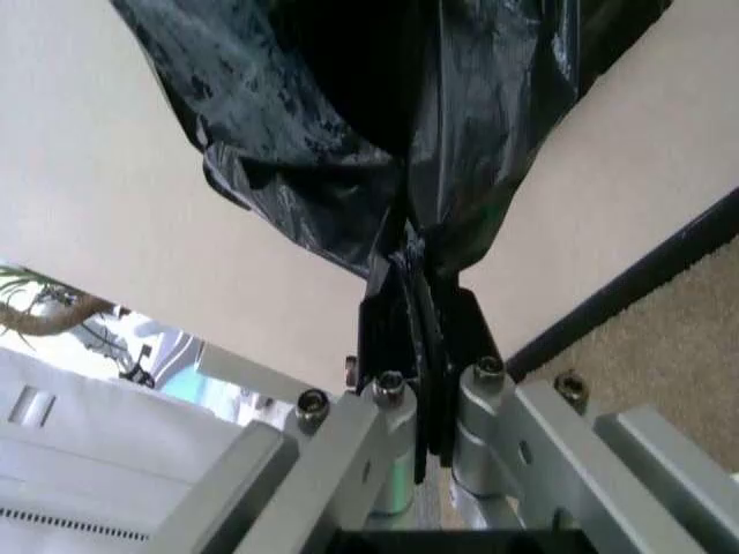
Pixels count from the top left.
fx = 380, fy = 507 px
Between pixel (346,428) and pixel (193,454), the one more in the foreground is pixel (346,428).
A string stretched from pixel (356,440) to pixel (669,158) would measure 46.8 cm.
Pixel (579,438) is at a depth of 6.8 cm.
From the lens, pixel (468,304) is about 11.8 cm away.
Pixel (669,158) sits 38.8 cm from the camera.
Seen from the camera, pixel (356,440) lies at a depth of 7.3 cm.
